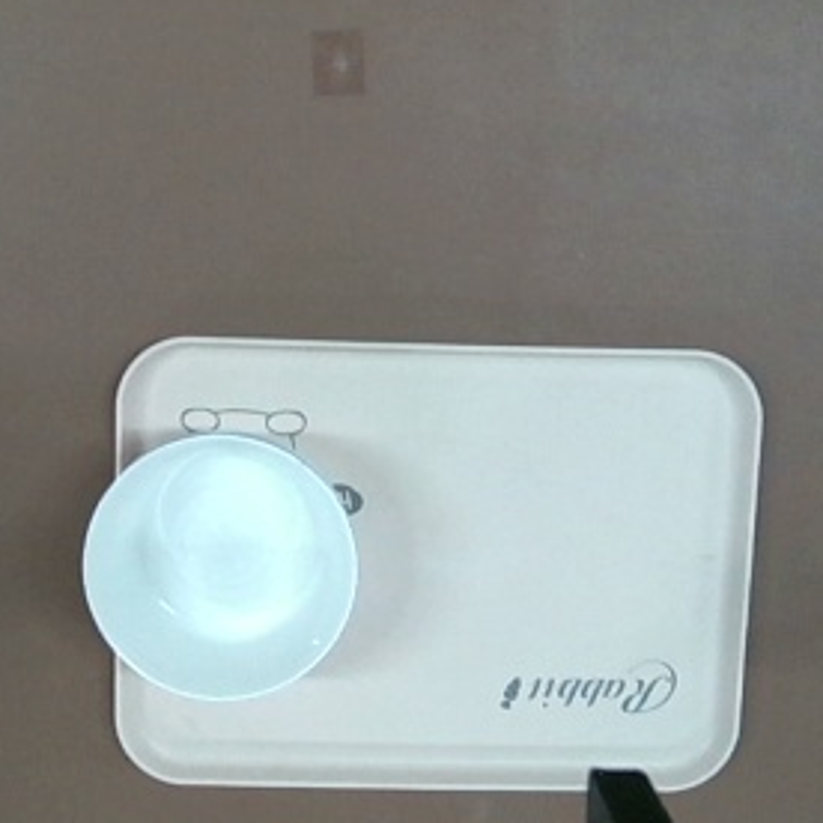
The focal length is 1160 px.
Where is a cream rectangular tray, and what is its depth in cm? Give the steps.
Position in the image: (556, 502)
Edge pixels: (428, 784), (440, 346)
Size in pixels = sqrt((440 - 428)^2 + (784 - 346)^2) = 438 px
Real size ≈ 21.9 cm
Distance from the camera = focal length * real size / size in pixels = 1160 * 21.9 / 438 = 58.0 cm
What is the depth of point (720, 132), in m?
0.540
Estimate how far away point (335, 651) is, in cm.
56.6
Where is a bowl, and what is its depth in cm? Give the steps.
Position in the image: (216, 556)
Edge pixels: (84, 568), (356, 568)
Size in pixels = 356 - 84 = 272 px
Real size ≈ 11.9 cm
Distance from the camera = focal length * real size / size in pixels = 1160 * 11.9 / 272 = 50.8 cm
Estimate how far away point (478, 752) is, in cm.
57.3
